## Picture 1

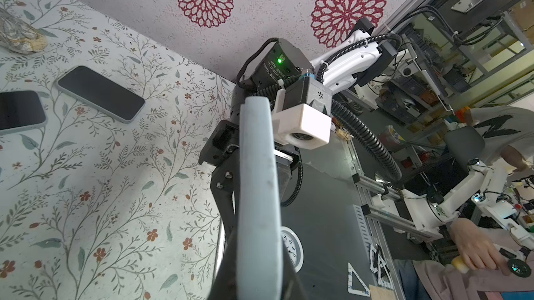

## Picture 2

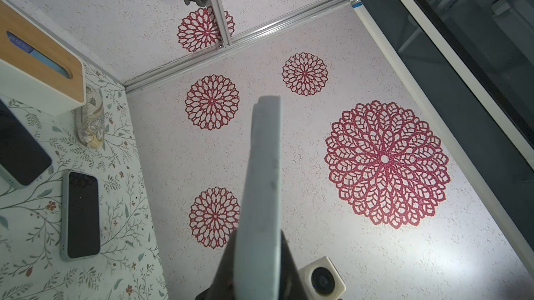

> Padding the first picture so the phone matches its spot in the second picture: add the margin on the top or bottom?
top
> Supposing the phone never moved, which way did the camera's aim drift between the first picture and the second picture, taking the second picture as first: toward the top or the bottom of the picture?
the bottom
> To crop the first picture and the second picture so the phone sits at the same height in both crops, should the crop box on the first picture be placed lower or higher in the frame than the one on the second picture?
higher
